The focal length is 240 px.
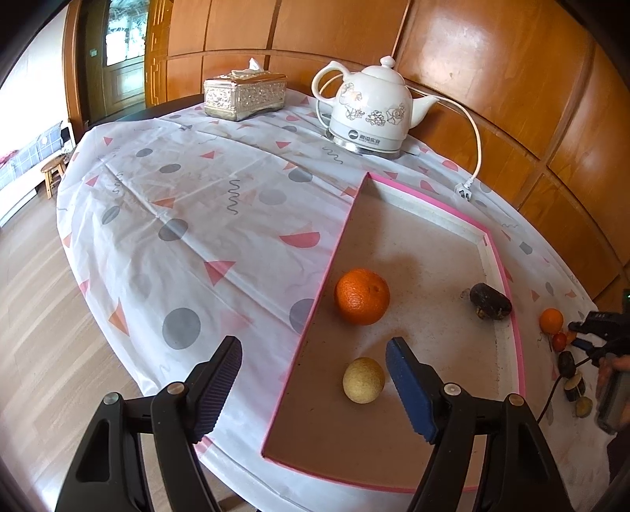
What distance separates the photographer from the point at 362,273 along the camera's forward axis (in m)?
0.16

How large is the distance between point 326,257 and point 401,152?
37.4 cm

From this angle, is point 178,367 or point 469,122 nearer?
point 178,367

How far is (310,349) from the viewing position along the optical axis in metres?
0.15

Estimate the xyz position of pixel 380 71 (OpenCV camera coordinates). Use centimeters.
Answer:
(11.6, -34.9, 29.4)

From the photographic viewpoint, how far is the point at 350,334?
0.17 meters

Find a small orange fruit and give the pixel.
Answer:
[551,321]

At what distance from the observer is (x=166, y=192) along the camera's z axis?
0.762 ft

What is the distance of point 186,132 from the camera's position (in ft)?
1.16

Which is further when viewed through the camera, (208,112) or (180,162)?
(208,112)

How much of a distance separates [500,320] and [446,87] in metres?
0.46

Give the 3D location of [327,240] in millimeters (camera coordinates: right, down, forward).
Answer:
(14, -32, 225)

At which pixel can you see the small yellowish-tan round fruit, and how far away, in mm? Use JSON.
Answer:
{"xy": [362, 380], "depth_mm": 125}

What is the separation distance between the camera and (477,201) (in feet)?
1.28

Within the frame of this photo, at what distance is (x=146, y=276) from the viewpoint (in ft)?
0.54

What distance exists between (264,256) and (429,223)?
0.21 m

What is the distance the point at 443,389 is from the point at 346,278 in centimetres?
9.8

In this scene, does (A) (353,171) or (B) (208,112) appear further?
(B) (208,112)

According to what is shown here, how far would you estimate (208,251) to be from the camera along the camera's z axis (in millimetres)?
190
